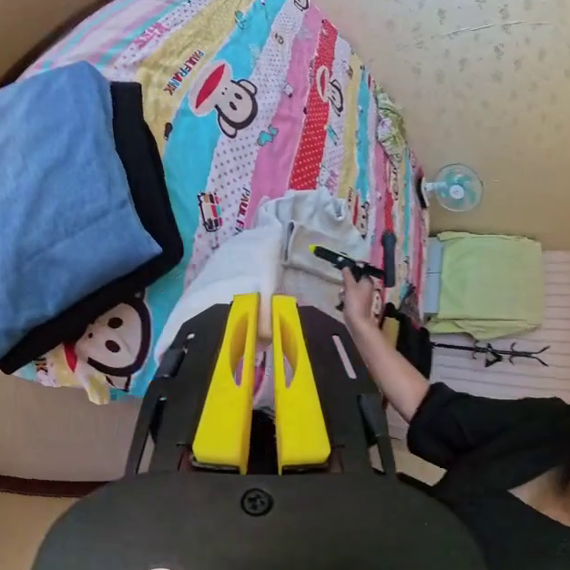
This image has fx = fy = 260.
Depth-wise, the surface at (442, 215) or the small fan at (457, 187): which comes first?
the small fan at (457, 187)
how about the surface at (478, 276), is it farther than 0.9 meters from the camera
yes
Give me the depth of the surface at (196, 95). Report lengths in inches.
15.6 inches
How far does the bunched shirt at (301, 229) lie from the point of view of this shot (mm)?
582 millimeters
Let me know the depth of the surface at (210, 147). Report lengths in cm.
42.9 centimeters
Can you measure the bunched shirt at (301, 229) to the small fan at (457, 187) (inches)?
57.0 inches
